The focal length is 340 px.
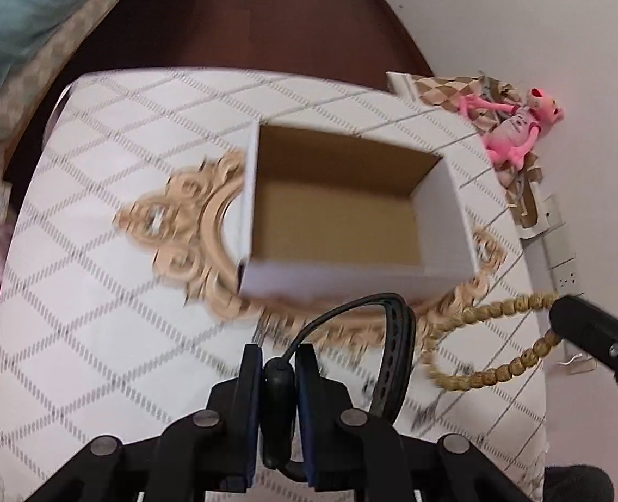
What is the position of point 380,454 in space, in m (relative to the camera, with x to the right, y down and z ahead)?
(0.017, 0.046, 0.065)

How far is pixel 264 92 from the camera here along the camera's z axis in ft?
1.184

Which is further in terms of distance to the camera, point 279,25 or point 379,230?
point 279,25

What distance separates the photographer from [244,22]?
1175 millimetres

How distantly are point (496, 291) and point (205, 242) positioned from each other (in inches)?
12.14

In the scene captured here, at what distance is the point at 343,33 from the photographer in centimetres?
130.5

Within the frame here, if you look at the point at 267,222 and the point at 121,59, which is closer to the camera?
the point at 267,222

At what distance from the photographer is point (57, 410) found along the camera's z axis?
180 mm

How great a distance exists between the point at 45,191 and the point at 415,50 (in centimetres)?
154.0

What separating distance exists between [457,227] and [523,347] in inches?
7.06

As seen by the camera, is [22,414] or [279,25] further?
[279,25]

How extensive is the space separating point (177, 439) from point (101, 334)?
19.9 centimetres

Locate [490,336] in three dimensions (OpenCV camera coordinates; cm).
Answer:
(19.3, 8.7, 30.5)

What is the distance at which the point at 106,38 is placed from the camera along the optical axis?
0.964 m

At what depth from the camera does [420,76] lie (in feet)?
2.761

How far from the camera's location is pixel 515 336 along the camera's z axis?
0.315 m

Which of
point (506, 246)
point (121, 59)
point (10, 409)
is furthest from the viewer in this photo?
point (121, 59)

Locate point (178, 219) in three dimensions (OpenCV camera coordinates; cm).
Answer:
(-11.1, -2.8, 27.1)

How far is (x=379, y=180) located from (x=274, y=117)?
13.4 centimetres

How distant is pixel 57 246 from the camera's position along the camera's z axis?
23.1cm

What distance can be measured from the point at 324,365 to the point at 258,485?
10.9 centimetres

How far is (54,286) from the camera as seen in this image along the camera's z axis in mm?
217

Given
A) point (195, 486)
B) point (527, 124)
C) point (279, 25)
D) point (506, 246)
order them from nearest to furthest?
point (195, 486), point (506, 246), point (527, 124), point (279, 25)
